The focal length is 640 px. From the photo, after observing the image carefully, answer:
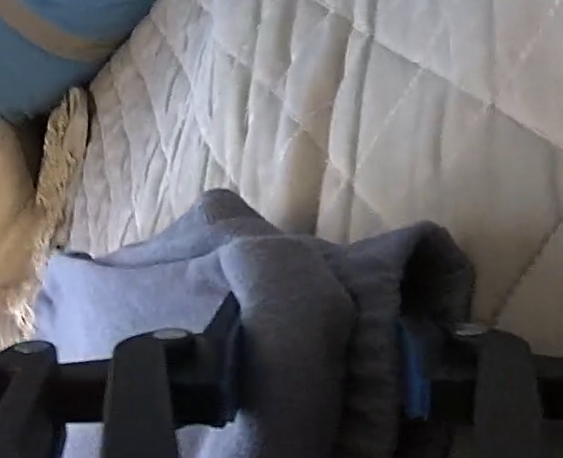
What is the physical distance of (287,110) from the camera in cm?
26.1

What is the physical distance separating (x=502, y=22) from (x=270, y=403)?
0.414 feet

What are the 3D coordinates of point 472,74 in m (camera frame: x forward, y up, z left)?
(0.172, 0.044, -0.055)

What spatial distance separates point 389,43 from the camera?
0.721ft

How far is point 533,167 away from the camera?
0.138 meters

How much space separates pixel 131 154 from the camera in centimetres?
50.4

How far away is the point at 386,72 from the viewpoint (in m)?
0.214

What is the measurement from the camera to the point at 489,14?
173mm

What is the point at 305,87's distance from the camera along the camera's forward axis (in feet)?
0.841

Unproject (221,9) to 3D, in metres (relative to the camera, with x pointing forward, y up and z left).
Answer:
(0.353, 0.127, 0.036)

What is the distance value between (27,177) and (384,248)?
73.0 centimetres

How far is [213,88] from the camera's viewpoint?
32.9cm

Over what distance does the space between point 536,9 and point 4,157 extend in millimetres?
725

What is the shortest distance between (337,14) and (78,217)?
425 millimetres

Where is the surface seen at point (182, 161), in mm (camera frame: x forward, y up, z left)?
(357, 38, 56)

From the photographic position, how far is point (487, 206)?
0.489 feet

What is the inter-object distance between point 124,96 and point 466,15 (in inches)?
18.54

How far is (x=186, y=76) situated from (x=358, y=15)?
0.721ft
